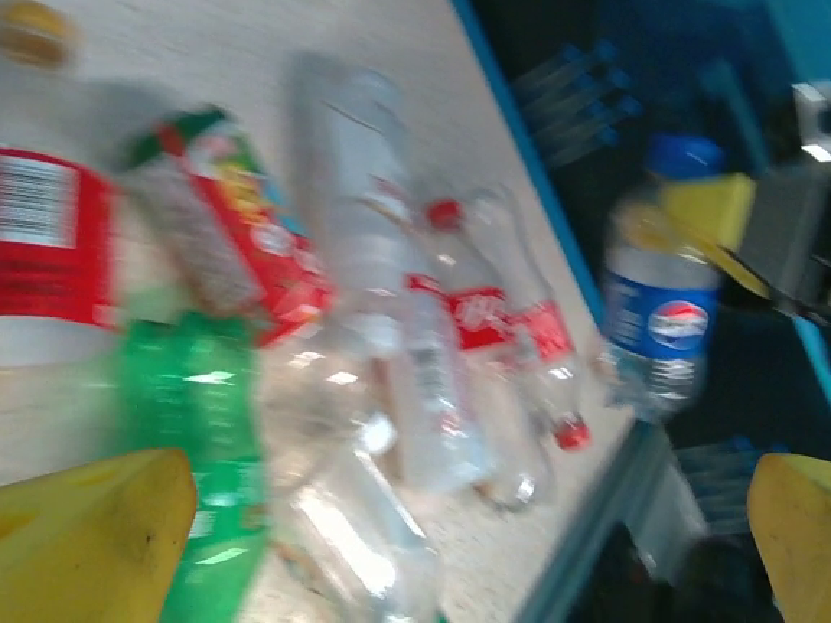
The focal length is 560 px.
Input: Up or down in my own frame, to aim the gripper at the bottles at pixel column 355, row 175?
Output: For pointing at the bottles at pixel column 355, row 175, the required vertical shift in the tool frame is down.
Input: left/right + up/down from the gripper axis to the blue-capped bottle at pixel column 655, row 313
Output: It's 9.8 cm right and 8.0 cm down in the gripper's frame.
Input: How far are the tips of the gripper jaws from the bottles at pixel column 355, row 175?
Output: 29.5 cm away.
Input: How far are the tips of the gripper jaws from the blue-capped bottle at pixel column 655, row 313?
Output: 22.9 cm away.
